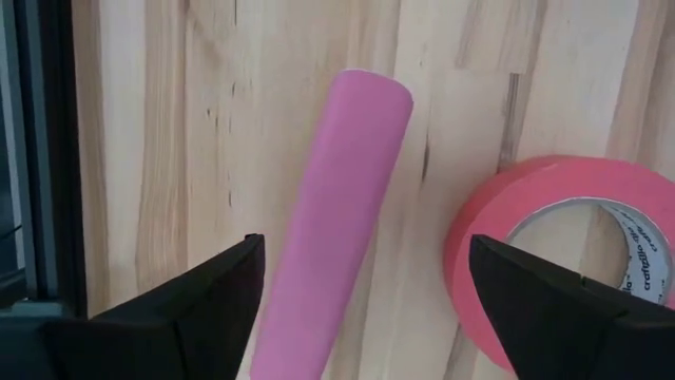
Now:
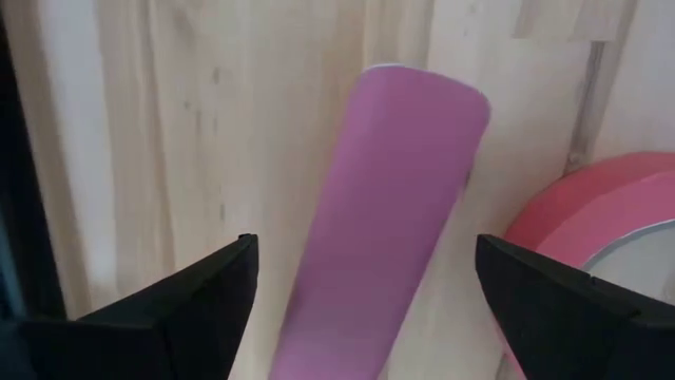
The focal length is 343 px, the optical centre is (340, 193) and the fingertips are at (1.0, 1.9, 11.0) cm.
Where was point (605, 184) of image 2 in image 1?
[521, 172]
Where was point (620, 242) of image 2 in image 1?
[533, 216]
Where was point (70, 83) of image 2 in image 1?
[117, 95]
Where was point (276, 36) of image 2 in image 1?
[281, 62]
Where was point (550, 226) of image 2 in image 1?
[482, 205]
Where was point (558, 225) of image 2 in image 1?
[487, 203]
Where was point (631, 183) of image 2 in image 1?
[539, 169]
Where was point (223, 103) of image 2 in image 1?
[236, 112]
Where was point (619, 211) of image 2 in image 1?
[530, 192]
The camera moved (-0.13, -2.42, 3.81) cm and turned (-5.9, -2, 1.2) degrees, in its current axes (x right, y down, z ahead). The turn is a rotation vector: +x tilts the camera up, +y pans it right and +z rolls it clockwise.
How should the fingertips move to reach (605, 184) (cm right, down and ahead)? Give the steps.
In image 1: (521, 172)
Lens distortion: small
Without the rotation = (521, 172) rotated by (5.9, 2, -1.2) degrees = (538, 131)
Disparity in x = 538 - 605 = -67 px
Pixels from centre = 538 - 340 = 198 px
Depth = (focal length · move right - pixels from centre · move ahead) / disparity = (343 · (-0.13) - 198 · 3.81) / (-67) = (-44.59 - 754.38) / (-67) = -798.97 / (-67) = 11.9 cm
Right of the camera ≈ 9.4 cm
Down from the camera ≈ -0.3 cm
Offset = (right, down, depth) - fingertips = (9.4, -0.3, 11.9) - (1.0, 1.9, 11.0) = (8.4, -2.2, 0.9) cm
Between the fingers? no
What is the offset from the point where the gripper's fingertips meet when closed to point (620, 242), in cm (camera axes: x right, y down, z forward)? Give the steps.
In image 1: (533, 216)
Lens distortion: small
Without the rotation = (533, 216) rotated by (5.9, 2, -1.2) degrees = (549, 176)
Disparity in x = 549 - 620 = -71 px
Pixels from centre = 549 - 340 = 209 px
Depth = (focal length · move right - pixels from centre · move ahead) / disparity = (343 · (-0.13) - 209 · 3.81) / (-71) = (-44.59 - 796.29) / (-71) = -840.88 / (-71) = 11.8 cm
Right of the camera ≈ 9.8 cm
Down from the camera ≈ 1.7 cm
Offset = (right, down, depth) - fingertips = (9.8, 1.7, 11.8) - (1.0, 1.9, 11.0) = (8.8, -0.2, 0.8) cm
Between the fingers? no
